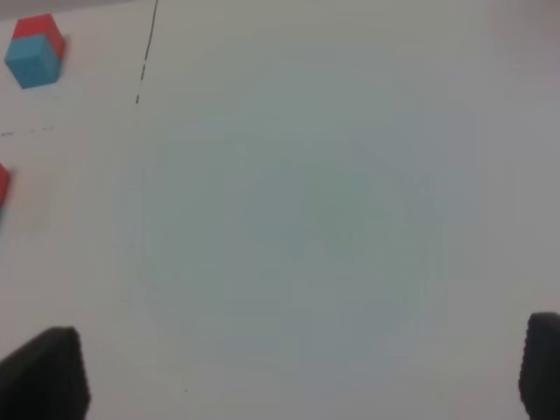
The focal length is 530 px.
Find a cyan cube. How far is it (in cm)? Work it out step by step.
Location: (31, 60)
Edge pixels: (7, 66), (56, 56)
Apparent size = sqrt((56 - 7)^2 + (66 - 56)^2) = 50 px
Actual size: about 5.4 cm
Distance from the camera = focal length * actual size / apparent size = 530 * 5.4 / 50 = 57.2 cm
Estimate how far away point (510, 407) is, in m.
0.341
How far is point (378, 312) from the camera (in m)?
0.393
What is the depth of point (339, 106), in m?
0.534
